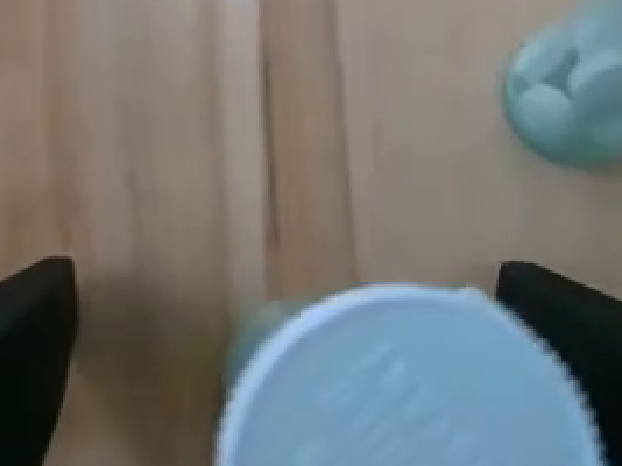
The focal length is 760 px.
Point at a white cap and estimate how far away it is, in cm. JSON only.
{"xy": [408, 462], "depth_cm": 5.5}
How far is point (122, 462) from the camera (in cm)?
11.1
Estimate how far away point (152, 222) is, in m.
0.12
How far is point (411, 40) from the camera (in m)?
0.12
